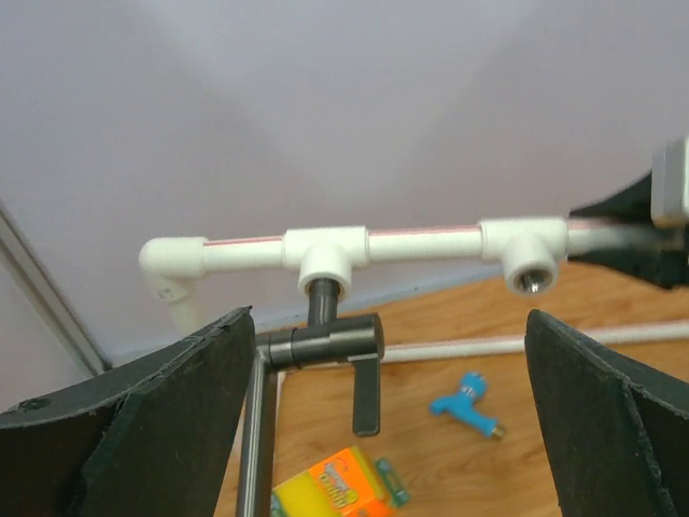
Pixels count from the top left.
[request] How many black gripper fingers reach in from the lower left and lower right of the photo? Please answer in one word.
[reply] Two
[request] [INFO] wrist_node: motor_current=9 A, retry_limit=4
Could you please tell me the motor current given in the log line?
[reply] 9 A
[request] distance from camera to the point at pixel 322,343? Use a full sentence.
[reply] The point at pixel 322,343 is at a depth of 27.3 cm.
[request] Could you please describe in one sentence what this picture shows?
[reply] A white pipe assembly with a dark grey fitting attached is held up above a wooden surface, where a blue object and a yellow and orange packet lie, with black gripper fingers at the lower edges.
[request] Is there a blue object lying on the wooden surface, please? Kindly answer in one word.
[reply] Yes
